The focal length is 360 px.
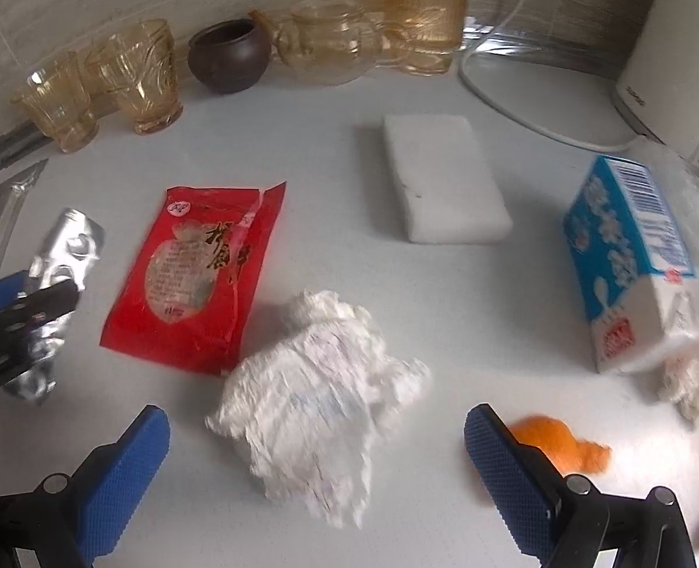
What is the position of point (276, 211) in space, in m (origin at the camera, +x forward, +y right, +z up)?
(0.202, -0.041, 0.042)

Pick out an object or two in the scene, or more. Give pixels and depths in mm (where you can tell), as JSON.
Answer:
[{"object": "orange peel", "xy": [556, 443], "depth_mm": 138}, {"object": "white sponge", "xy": [440, 175], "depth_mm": 200}, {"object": "glass teapot", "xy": [329, 47]}, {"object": "blue milk carton", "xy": [632, 263]}, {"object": "white kettle", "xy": [690, 41]}, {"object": "crumpled white tissue", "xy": [317, 391], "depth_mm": 133}]

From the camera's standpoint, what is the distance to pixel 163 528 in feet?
0.42

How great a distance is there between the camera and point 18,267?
201 mm

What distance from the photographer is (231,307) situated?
17.4 centimetres

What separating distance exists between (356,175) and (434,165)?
52 millimetres

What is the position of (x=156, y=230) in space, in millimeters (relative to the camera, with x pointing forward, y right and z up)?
(204, -122, 36)

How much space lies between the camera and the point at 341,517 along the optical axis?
0.12 m

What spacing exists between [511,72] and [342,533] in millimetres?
420

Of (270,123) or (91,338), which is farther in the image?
(270,123)

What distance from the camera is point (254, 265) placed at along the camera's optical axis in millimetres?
183

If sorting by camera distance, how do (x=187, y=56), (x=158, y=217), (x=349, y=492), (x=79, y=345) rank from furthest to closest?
(x=187, y=56), (x=158, y=217), (x=79, y=345), (x=349, y=492)

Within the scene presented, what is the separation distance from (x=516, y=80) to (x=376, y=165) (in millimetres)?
216

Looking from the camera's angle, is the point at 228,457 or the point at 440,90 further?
the point at 440,90

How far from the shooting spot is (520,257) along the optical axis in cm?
19.8

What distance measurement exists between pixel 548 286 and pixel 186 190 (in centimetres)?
23.7

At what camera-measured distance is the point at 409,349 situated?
0.17 m

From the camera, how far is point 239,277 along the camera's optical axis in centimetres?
18.1
